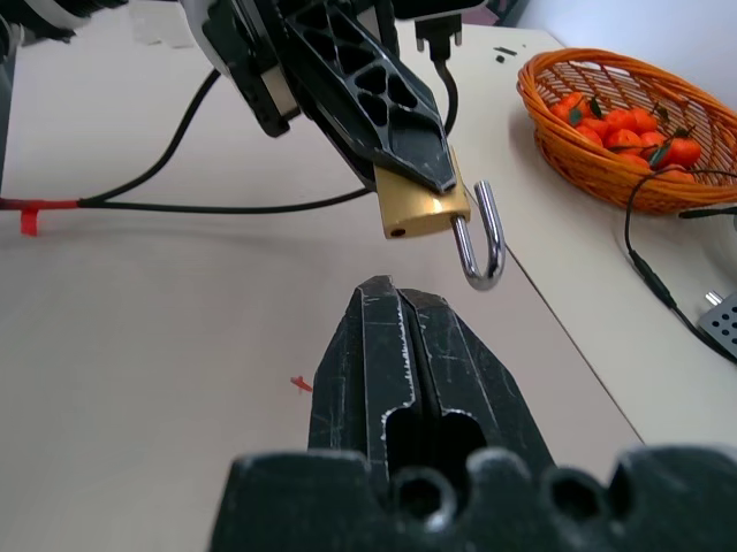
**How much distance separates the camera from the brass padlock seen at (424, 211)?
A: 11.7 centimetres
B: 6.2 centimetres
C: 22.2 centimetres**
A

**Tell me the distance from the viewpoint to the surface at (669, 208).
A: 14.6 centimetres
B: 26.2 centimetres
C: 47.0 centimetres**
C

**Quick one: depth of the surface at (667, 155)?
A: 36.8 centimetres
B: 52.2 centimetres**
B

**Compare the depth of the surface at (419, 161) and the surface at (187, 284); which is closer to the camera?
A: the surface at (187, 284)
B: the surface at (419, 161)**
B

**How far into the scene is the surface at (686, 25), counting from the camera?
A: 14.2 centimetres
B: 6.9 centimetres
C: 29.3 centimetres
D: 60.6 centimetres**
D

**Give me the direct distance from the surface at (187, 284) to the brass padlock seen at (424, 211).
A: 38.0 centimetres
B: 23.5 centimetres**
B

**What's the distance to the surface at (385, 381) from the camera position?
A: 9.9 centimetres
B: 4.2 centimetres
C: 6.4 centimetres**
C

**What's the z-distance of the surface at (194, 385) from the camera?
A: 42.4 centimetres
B: 17.1 centimetres
C: 26.9 centimetres
D: 10.8 centimetres**
C

